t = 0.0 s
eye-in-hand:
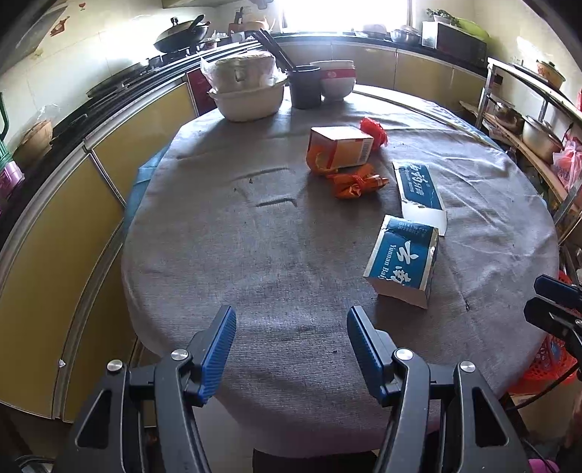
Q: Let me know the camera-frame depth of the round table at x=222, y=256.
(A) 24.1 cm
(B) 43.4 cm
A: A
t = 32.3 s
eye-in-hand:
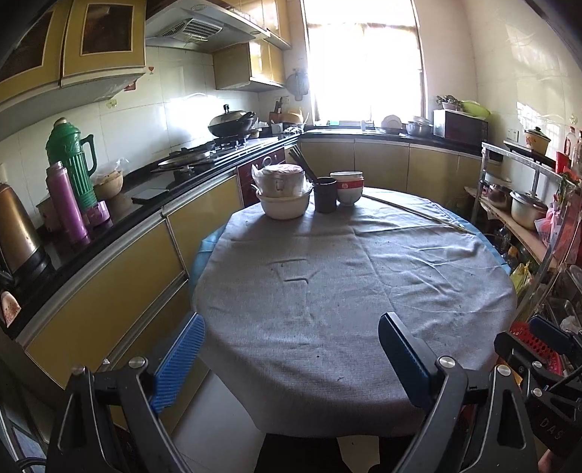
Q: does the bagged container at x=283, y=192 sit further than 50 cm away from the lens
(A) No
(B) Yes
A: B
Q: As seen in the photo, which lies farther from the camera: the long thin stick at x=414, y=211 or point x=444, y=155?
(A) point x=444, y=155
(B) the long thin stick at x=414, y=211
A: A
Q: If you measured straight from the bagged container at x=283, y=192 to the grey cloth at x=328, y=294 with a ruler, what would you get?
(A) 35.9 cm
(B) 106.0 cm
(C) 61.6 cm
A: A
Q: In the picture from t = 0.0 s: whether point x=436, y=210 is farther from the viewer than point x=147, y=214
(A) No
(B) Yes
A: A
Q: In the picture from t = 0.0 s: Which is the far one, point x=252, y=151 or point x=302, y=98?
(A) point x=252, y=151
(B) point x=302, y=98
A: B
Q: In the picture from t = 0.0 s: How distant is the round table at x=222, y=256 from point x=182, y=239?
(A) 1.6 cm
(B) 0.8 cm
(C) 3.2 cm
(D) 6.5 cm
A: D
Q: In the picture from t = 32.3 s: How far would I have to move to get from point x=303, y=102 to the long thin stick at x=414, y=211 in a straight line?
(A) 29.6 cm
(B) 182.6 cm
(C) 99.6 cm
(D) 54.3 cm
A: B
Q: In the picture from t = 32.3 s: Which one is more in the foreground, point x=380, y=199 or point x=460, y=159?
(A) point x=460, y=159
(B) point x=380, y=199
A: B
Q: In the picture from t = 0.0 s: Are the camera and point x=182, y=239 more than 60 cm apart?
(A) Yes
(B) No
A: B
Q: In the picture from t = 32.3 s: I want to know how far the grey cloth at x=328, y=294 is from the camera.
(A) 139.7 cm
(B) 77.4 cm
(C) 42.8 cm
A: C
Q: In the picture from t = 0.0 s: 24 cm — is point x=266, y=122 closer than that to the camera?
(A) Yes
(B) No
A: B
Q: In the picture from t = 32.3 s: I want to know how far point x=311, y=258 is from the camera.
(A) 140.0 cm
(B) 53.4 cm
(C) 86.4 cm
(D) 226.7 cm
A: B
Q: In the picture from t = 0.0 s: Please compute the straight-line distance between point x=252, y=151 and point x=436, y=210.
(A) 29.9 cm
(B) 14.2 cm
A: A
